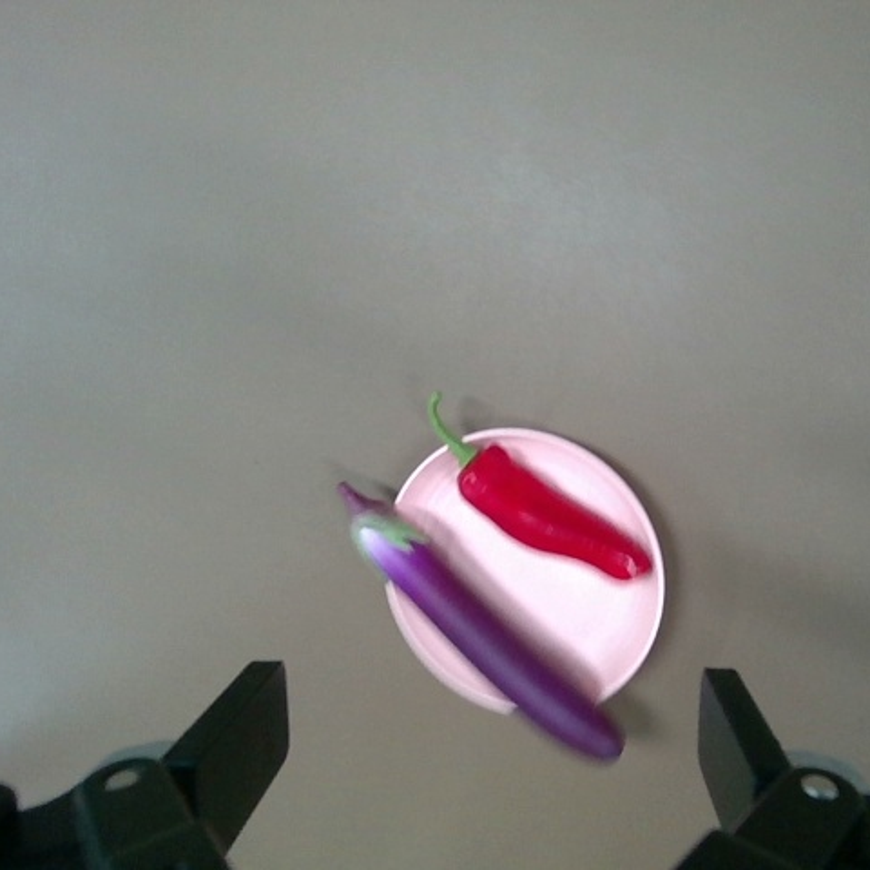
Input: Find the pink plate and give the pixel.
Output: column 588, row 608
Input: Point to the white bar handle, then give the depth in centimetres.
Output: This image doesn't seem to have a white bar handle in it.
